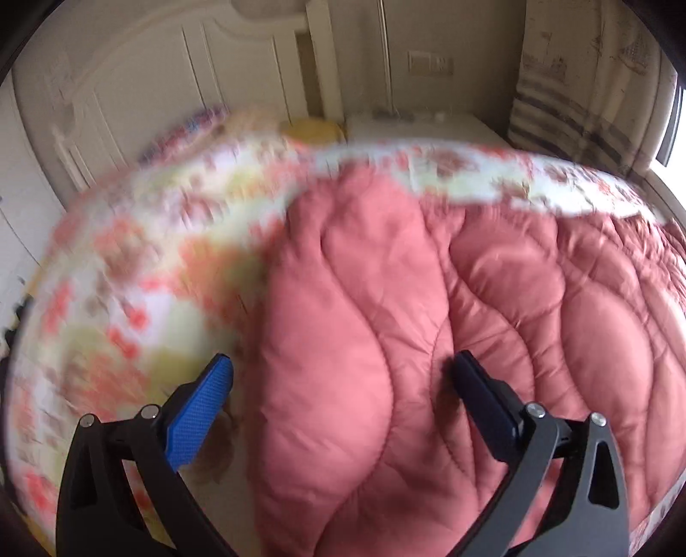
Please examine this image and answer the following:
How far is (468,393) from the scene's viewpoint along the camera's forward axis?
0.094 m

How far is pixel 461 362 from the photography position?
0.349 feet

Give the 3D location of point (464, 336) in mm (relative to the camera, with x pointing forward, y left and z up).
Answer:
(136, -69, -30)

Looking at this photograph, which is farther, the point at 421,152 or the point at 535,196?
the point at 421,152

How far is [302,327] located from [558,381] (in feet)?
0.494

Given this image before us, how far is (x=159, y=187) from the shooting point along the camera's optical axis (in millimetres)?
242

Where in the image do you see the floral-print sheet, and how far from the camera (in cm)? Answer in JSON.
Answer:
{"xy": [142, 274], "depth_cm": 18.0}

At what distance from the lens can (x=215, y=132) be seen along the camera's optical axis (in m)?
0.643

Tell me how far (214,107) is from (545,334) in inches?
38.30

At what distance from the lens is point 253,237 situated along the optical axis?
237 mm

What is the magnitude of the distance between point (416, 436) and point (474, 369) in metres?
0.037

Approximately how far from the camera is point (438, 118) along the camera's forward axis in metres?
0.728

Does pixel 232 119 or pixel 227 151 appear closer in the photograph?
pixel 227 151

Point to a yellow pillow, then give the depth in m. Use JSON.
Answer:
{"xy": [310, 128], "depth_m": 0.774}

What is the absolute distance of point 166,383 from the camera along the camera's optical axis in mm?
145

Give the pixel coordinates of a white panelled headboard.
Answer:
(163, 86)

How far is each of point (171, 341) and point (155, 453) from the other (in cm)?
13.9

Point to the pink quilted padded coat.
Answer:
[428,309]

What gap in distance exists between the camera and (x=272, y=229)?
0.245 m

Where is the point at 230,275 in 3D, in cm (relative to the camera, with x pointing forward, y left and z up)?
(20.8, 9.3, 0.6)

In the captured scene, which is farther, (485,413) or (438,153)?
(438,153)
